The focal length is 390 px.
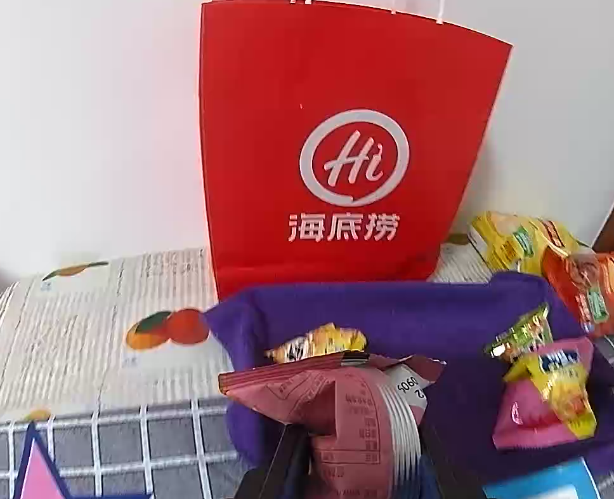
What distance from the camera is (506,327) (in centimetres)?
36.1

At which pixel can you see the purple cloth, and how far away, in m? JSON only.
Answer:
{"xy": [429, 315], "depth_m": 0.361}

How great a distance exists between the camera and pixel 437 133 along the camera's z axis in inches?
11.34

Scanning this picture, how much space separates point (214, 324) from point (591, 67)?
22.25 inches

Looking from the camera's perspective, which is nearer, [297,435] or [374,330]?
[297,435]

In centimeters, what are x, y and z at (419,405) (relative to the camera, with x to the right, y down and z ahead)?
(3.5, 4.8, 11.0)

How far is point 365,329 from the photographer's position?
0.348 meters

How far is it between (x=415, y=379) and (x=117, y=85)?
36.1 cm

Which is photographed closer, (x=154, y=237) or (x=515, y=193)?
(x=154, y=237)

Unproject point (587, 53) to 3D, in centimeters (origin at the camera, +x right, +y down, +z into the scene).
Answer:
(34.9, -29.3, 37.6)

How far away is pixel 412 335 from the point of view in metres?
0.349

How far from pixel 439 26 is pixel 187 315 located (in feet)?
1.074

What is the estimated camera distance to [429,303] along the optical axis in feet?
1.186

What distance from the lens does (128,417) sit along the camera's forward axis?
0.263 meters

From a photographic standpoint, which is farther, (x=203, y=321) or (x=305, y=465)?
(x=203, y=321)

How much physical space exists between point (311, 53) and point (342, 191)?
0.380 ft

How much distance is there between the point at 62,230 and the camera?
0.388 meters

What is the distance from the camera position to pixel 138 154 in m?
0.369

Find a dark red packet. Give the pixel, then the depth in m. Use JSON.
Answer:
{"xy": [359, 442], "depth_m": 0.089}
